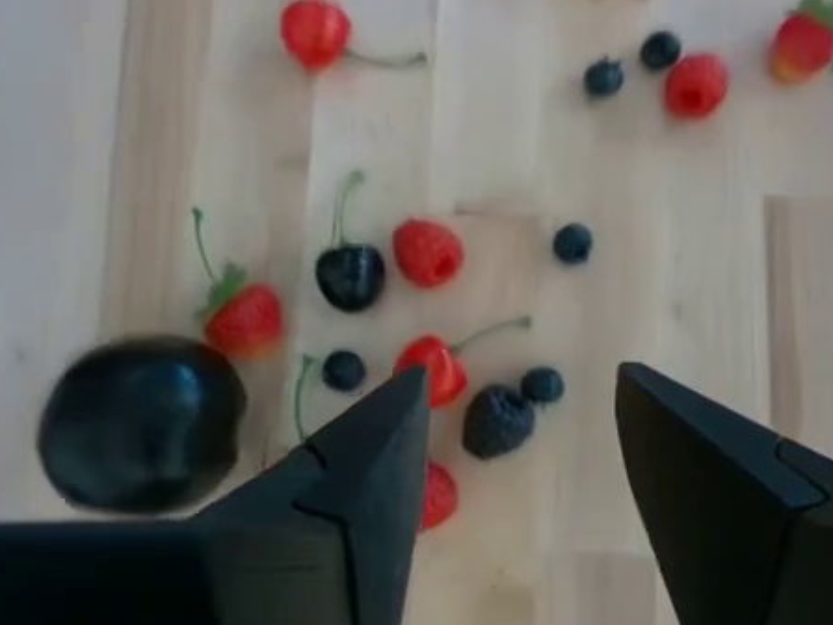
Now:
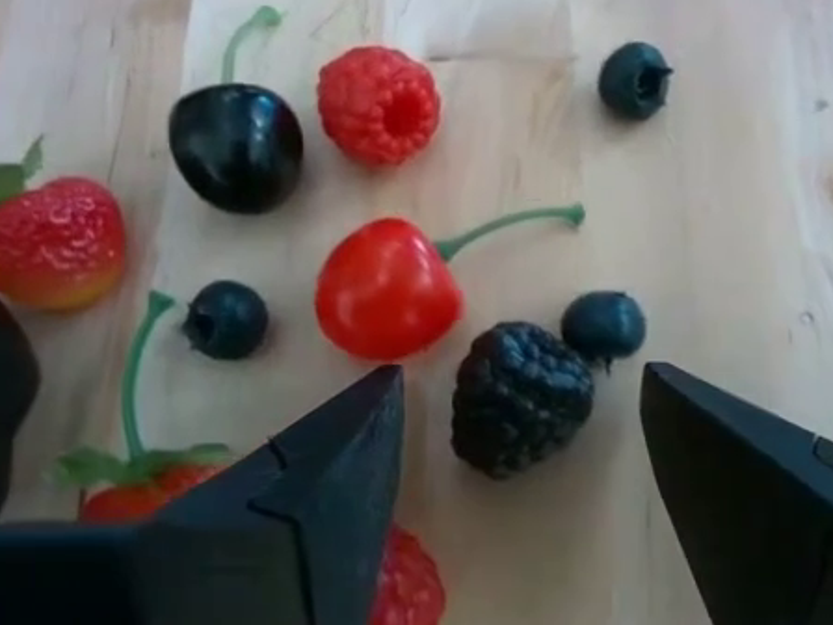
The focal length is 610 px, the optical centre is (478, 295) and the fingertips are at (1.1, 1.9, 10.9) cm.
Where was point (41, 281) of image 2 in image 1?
[248, 347]
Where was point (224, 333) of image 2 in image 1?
[345, 381]
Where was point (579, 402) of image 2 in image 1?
[527, 430]
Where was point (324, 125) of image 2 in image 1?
[397, 262]
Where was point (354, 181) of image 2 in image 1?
[410, 291]
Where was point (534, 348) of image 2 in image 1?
[506, 403]
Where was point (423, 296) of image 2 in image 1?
[447, 379]
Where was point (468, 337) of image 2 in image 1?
[471, 393]
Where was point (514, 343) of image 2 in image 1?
[496, 400]
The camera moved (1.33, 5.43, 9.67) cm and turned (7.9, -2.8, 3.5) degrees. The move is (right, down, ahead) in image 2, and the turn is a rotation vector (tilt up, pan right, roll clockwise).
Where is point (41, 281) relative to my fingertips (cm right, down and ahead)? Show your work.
In image 1: (248, 347)
Lens distortion: small
Without the rotation = (248, 347) rotated by (-7.9, 2.8, -3.5) degrees = (283, 445)
Parallax in x = 283 − 41 = 242 px
Pixels from centre = 283 − 478 = -195 px
Depth = (focal length × move right − pixels from centre × move ahead) / parallax = (610 × 1.33 − (-195) × 9.67) / 242 = (811.3 − (-1885.65)) / 242 = 2696.95 / 242 = 11.1 cm
Right of the camera = (x − centre x) × depth / focal length = (41 − 478) × 11.1 / 610 = -8.0 cm
Down from the camera = (y − centre y) × depth / focal length = (281 − 295) × 11.1 / 610 = -0.3 cm
Offset = (right, down, depth) − fingertips = (-8.0, -0.3, 11.1) − (1.1, 1.9, 10.9) = (-9.1, -2.2, 0.2) cm
Between the fingers? no
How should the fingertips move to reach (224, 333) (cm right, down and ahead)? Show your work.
In image 1: (345, 381)
Lens distortion: small
Without the rotation = (345, 381) rotated by (-7.9, 2.8, -3.5) degrees = (381, 475)
Parallax in x = 381 − 224 = 157 px
Pixels from centre = 381 − 478 = -97 px
Depth = (focal length × move right − pixels from centre × move ahead) / parallax = (610 × 1.33 − (-97) × 9.67) / 157 = (811.3 − (-937.99)) / 157 = 1749.29 / 157 = 11.1 cm
Right of the camera = (x − centre x) × depth / focal length = (224 − 478) × 11.1 / 610 = -4.6 cm
Down from the camera = (y − centre y) × depth / focal length = (333 − 295) × 11.1 / 610 = 0.7 cm
Offset = (right, down, depth) − fingertips = (-4.6, 0.7, 11.1) − (1.1, 1.9, 10.9) = (-5.7, -1.2, 0.2) cm
Between the fingers? no
